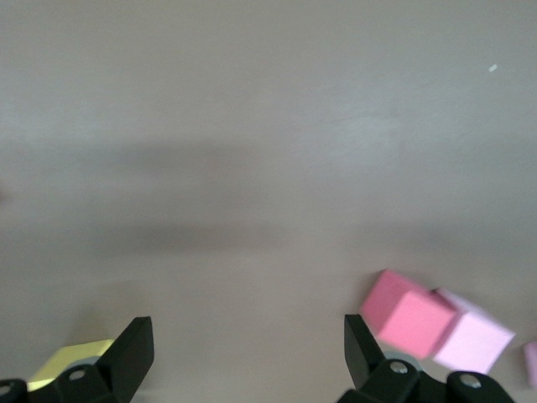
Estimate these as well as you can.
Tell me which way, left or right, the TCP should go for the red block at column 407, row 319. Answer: The lateral correction needed for the red block at column 407, row 319 is to the right.
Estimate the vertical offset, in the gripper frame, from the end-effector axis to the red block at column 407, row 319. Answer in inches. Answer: The up/down move of the end effector in its own frame that lines it up with the red block at column 407, row 319 is 3.3 in down.
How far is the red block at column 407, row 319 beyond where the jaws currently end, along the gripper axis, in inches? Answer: To be level with the red block at column 407, row 319, the gripper must still advance 6.5 in.
